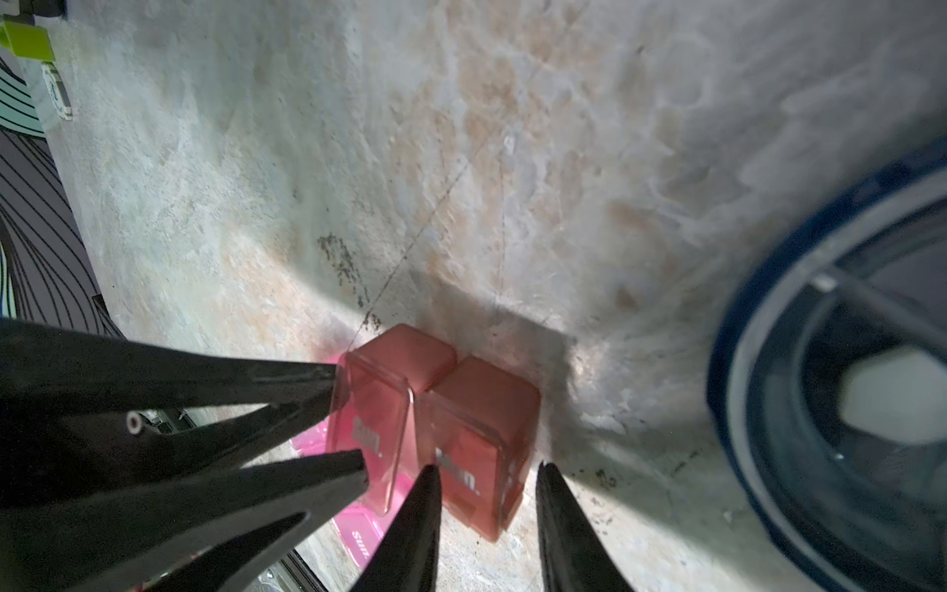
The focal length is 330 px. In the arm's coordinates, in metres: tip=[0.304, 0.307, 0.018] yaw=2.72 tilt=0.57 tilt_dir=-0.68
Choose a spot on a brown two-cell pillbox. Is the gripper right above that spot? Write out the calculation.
Brown two-cell pillbox: pixel (476, 411)
Where the gripper would land: (483, 482)
Error right in the picture ≈ 0.000 m
Error up in the picture ≈ 0.025 m
Picture right, in the arm's axes = (cos(yaw), sin(yaw)) = (cos(2.72), sin(2.72)) = (-0.912, 0.409)
Picture up, in the arm's axes = (-sin(yaw), cos(yaw)) = (-0.409, -0.912)
Move = error right × picture right + error up × picture up = 0.000 × (-0.912, 0.409) + 0.025 × (-0.409, -0.912) = (-0.010, -0.023) m
Target = tip + move = (0.304, 0.307) + (-0.010, -0.023) = (0.294, 0.284) m
Distance to move = √((-0.010)² + (-0.023)²) = 0.025 m
Lined up (within 0.02 m)? 0.025 ≥ 0.02, so no
